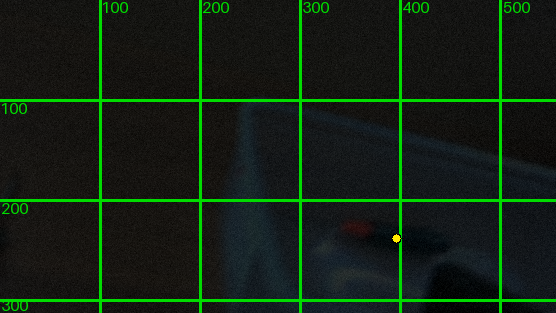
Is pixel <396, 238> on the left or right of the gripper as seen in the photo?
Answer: Right, judging by the image.
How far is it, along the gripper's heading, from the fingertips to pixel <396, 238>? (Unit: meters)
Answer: Close to 0.230 m.
